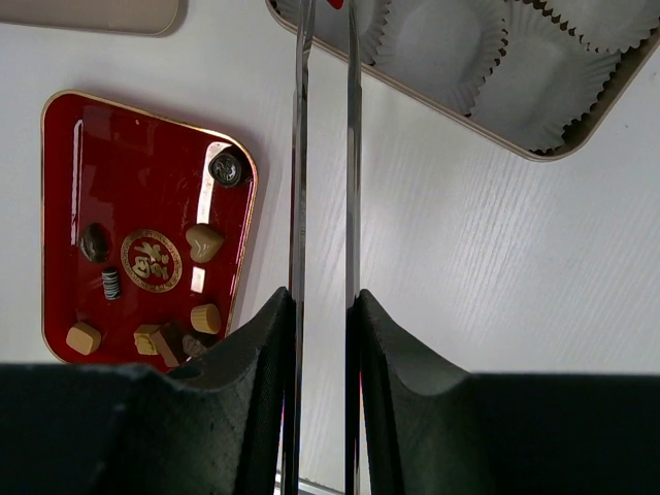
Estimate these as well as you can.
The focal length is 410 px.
range pixel [409, 317] to pixel [11, 292] (centimetres): 36.1
range pixel [113, 310] to pixel [490, 226] (centimetres): 31.7
range pixel [582, 142] to pixel [603, 42] (centimetres): 5.4
